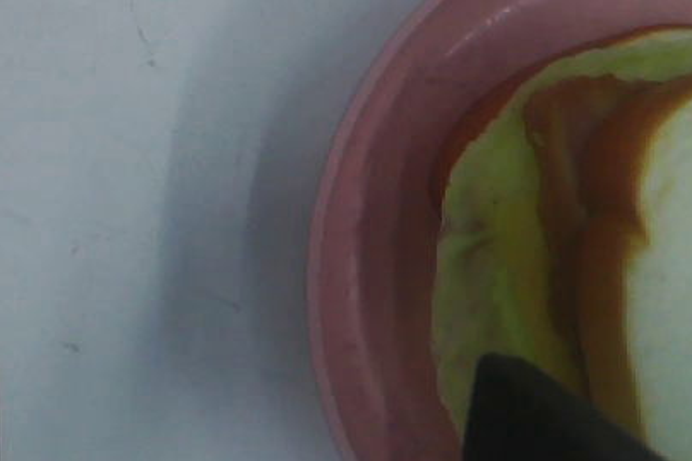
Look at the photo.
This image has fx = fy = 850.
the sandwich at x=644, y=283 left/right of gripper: right
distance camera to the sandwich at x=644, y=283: 19.5 centimeters
